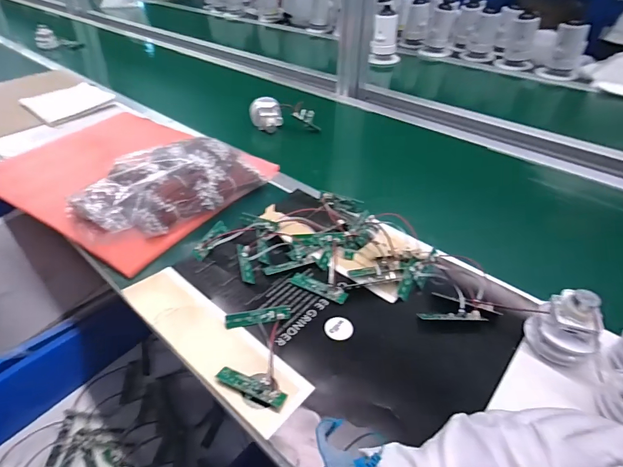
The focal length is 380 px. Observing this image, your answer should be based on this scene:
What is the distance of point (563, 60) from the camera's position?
4.124 feet

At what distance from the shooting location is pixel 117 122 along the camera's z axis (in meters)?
0.946

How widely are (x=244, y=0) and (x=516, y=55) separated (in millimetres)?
1548

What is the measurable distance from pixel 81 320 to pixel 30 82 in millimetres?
1158

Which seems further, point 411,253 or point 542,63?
point 542,63

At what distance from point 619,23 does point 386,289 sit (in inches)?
62.04

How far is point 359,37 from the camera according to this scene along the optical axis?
3.570 ft

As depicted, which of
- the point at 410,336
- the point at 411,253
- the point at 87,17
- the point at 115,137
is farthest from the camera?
the point at 87,17

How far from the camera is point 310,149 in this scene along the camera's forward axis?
3.424 feet

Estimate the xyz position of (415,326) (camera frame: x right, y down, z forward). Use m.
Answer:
(0.137, 0.124, 0.516)

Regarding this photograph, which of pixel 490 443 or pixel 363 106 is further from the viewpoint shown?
pixel 363 106

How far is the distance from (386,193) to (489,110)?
785 millimetres

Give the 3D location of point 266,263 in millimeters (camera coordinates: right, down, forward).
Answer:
(-69, 45, 581)

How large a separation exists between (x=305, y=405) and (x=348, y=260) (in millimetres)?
236

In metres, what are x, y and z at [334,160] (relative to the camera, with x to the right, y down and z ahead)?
(0.076, -0.246, 1.307)

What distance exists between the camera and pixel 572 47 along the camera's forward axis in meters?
1.258

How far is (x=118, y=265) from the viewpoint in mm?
573

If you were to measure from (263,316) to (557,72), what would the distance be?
4.305 ft

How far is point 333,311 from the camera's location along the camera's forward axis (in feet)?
1.698

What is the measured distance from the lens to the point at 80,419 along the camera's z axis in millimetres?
720

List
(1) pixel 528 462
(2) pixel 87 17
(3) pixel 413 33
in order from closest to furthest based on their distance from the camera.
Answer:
(1) pixel 528 462 < (3) pixel 413 33 < (2) pixel 87 17

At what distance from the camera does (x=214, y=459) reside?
0.679 metres

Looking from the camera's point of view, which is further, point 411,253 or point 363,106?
point 363,106
